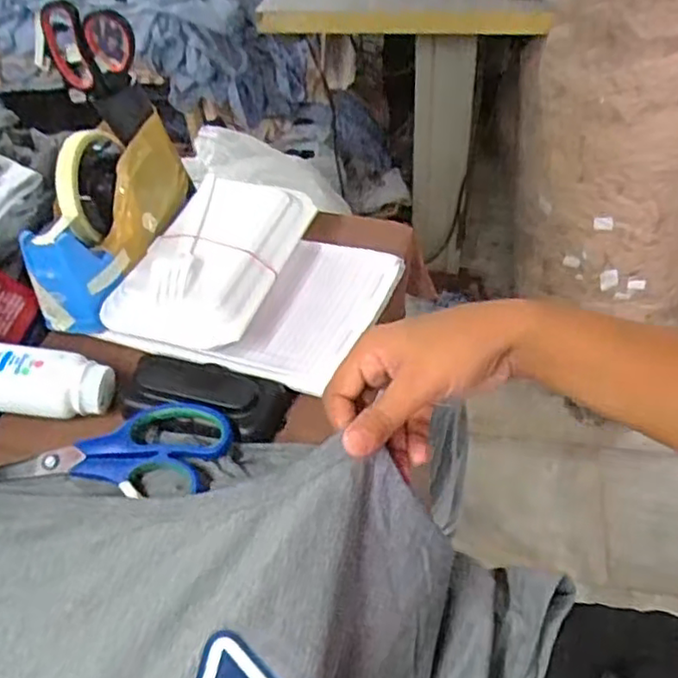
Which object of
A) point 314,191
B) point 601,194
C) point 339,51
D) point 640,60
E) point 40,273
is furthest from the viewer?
point 339,51

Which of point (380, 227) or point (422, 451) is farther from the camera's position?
point (380, 227)

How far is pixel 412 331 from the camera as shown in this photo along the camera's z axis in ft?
1.278

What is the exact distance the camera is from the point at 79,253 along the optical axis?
0.478m

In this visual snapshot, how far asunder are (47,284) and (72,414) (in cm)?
10.2

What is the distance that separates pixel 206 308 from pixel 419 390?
0.167 m

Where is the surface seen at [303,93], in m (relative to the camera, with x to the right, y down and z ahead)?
(-0.089, -0.613, 1.697)

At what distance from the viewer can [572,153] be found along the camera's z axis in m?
1.147

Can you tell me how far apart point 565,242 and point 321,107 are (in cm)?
76.4

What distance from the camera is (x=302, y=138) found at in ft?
5.830

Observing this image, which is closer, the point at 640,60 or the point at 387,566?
the point at 387,566

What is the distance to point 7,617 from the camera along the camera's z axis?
1.174 ft

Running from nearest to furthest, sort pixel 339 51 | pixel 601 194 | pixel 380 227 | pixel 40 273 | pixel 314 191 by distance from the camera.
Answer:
1. pixel 40 273
2. pixel 380 227
3. pixel 314 191
4. pixel 601 194
5. pixel 339 51

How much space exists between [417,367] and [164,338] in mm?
183

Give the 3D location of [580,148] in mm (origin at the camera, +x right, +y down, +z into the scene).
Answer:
(401, -315, 1126)

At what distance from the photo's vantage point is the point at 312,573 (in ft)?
1.129

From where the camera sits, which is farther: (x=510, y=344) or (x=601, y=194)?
(x=601, y=194)

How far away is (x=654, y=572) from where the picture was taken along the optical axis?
1259mm

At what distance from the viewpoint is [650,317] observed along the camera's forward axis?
4.192 ft

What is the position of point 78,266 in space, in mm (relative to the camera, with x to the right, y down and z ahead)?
(-184, -52, 480)

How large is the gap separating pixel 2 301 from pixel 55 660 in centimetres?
26.6

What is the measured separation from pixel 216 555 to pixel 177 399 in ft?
0.388

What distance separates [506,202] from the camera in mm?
1678
